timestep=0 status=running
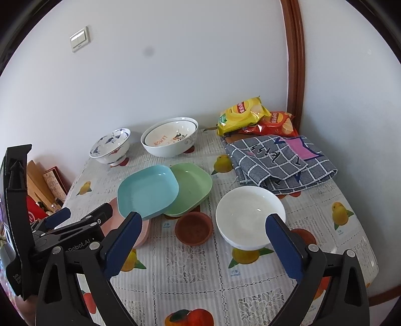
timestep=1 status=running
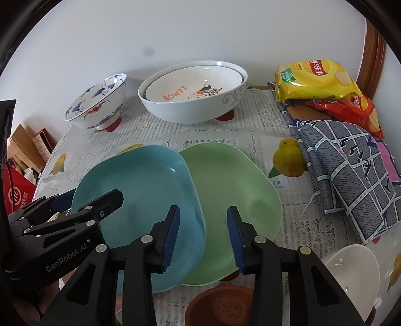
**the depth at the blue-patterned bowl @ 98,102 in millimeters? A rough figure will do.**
216 mm

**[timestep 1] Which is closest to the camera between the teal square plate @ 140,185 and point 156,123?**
the teal square plate @ 140,185

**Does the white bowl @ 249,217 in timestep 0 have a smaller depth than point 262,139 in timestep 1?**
no

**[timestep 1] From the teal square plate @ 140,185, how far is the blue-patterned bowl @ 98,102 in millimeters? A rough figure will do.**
199 mm

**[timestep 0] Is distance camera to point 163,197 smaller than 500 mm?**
yes

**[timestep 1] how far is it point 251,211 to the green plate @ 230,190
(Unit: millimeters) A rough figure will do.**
37 mm

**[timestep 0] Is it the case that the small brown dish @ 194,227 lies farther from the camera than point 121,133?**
no

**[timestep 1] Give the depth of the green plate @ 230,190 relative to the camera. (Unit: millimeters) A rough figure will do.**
182 mm

